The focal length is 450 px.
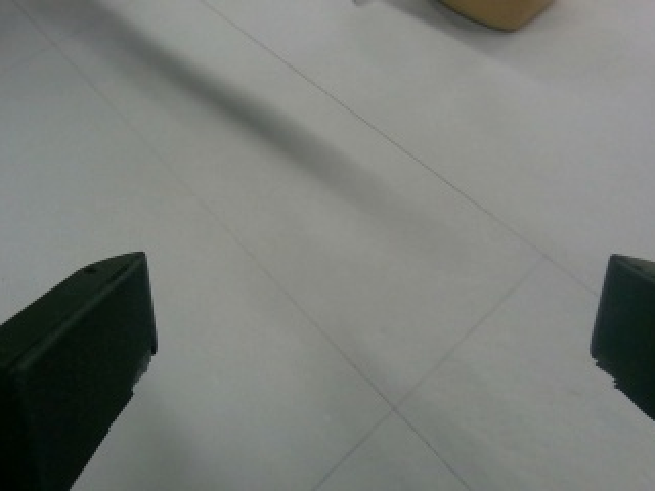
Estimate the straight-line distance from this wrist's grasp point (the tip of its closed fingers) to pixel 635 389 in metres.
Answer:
0.060

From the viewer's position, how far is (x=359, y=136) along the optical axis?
0.756ft

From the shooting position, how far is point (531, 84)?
9.34 inches

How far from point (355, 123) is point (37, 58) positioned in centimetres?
21.1

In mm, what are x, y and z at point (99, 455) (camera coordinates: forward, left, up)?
(169, 87, -80)

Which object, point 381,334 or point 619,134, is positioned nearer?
point 381,334

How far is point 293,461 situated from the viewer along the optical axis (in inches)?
6.39

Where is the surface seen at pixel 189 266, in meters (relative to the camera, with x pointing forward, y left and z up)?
(0.203, 0.063, -0.010)

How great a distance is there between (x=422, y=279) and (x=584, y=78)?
14.9cm

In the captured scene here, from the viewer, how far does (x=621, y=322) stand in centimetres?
8.5

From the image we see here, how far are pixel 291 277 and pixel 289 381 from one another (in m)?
0.045

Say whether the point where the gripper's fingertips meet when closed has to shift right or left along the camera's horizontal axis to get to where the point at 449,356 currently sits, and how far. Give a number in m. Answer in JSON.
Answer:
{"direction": "right", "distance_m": 0.038}

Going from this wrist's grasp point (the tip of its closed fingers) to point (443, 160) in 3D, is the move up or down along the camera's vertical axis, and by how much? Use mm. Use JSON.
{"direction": "up", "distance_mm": 48}

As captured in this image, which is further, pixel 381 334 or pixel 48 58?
pixel 48 58

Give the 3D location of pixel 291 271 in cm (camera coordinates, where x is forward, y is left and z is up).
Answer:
(19.8, 1.6, -1.1)

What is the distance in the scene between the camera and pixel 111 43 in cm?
28.3

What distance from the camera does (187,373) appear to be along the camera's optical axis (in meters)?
0.181

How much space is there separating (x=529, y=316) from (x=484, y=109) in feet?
0.371

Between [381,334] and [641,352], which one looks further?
[381,334]

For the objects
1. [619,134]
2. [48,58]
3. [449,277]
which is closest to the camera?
[449,277]

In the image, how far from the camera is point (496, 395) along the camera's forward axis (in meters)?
0.167

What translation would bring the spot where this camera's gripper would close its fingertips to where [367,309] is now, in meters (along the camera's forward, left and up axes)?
(0.074, -0.007, -0.021)

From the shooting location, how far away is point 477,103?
0.768 feet

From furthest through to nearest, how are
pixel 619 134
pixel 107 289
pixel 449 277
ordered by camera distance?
pixel 619 134 > pixel 449 277 > pixel 107 289

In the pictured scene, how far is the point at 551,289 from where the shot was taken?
0.184m

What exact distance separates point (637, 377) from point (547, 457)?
0.303ft

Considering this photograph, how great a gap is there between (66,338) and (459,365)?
14.5 cm
